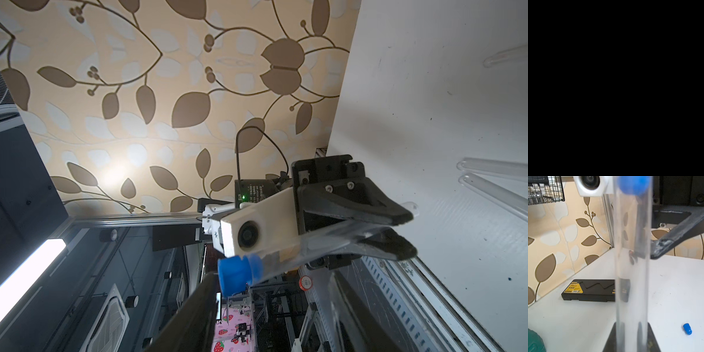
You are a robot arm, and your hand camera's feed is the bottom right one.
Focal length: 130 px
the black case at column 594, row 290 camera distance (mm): 494
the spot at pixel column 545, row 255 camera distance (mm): 584
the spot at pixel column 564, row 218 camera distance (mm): 621
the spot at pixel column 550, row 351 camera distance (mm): 372
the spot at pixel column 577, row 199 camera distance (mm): 653
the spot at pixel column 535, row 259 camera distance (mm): 558
